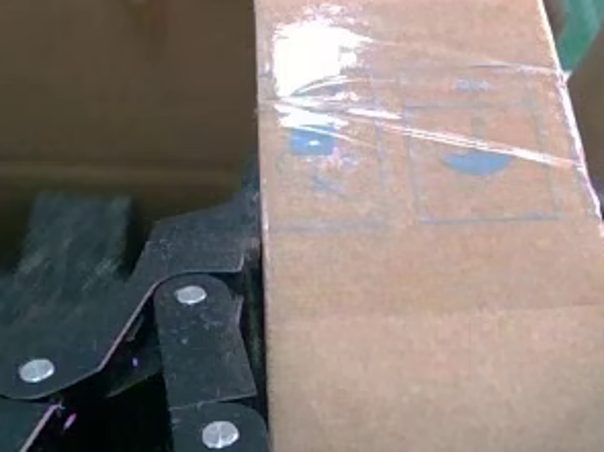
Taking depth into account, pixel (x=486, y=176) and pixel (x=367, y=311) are 29 mm apart.
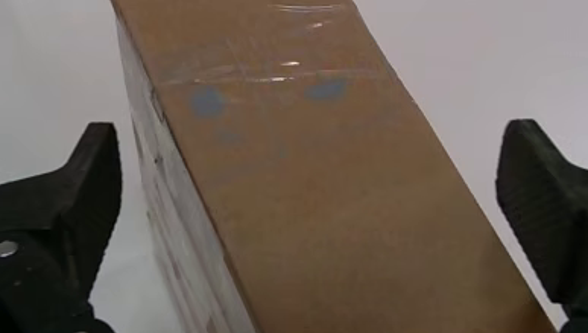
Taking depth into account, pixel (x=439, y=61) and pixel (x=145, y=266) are 220 mm apart.
